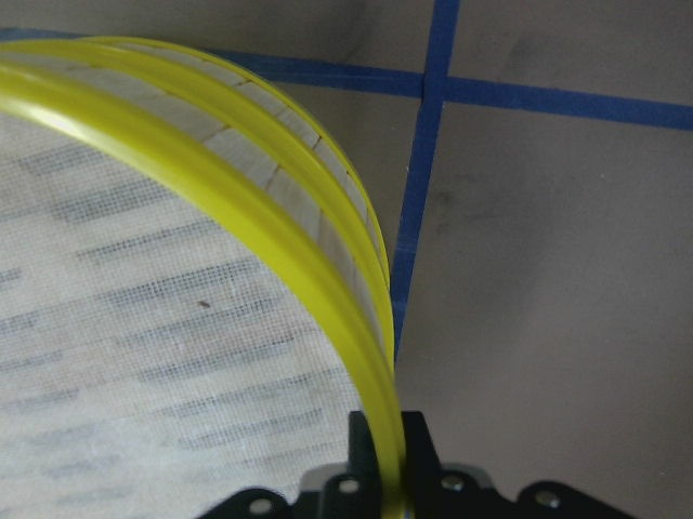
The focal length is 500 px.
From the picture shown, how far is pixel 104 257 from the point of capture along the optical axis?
15.2cm

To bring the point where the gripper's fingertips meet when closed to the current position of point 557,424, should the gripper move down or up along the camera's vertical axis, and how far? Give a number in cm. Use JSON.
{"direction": "down", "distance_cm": 3.3}

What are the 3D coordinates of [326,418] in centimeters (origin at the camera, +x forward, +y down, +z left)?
(16.3, 5.3, 0.9)

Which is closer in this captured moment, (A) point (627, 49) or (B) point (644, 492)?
(A) point (627, 49)

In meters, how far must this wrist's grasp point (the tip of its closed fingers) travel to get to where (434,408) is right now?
0.12

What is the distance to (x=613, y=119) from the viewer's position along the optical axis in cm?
21.4

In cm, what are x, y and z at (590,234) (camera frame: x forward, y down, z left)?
(23.3, -1.0, -11.1)

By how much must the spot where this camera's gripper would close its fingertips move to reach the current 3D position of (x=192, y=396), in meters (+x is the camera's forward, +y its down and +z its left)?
(0.009, -0.013, 0.065)

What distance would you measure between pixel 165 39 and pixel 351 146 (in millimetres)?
89

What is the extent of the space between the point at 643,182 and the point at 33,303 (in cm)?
24.6

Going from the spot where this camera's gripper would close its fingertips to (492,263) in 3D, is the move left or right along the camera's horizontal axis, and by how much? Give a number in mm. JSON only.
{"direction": "right", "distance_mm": 56}

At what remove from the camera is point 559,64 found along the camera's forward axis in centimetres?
20.6

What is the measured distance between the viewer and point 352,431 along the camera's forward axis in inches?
5.60

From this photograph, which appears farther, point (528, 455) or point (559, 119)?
point (528, 455)

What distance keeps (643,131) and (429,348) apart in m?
0.14

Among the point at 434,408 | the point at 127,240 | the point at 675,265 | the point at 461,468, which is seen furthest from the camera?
the point at 434,408

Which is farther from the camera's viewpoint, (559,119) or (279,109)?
(559,119)

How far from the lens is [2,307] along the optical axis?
0.16 meters

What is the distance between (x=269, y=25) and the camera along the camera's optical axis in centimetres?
20.5

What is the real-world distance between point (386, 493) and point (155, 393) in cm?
8.7

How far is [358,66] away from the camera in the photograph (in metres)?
0.21

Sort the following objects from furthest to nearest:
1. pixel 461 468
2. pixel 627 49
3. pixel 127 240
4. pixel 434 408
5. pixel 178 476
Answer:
pixel 434 408 → pixel 627 49 → pixel 178 476 → pixel 127 240 → pixel 461 468

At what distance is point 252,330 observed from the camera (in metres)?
0.16

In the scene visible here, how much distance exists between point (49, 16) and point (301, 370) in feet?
0.59

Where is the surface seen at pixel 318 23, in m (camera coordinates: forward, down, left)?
(0.204, -0.095, 0.014)

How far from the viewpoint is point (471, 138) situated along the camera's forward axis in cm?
21.9

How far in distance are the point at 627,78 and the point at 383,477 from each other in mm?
186
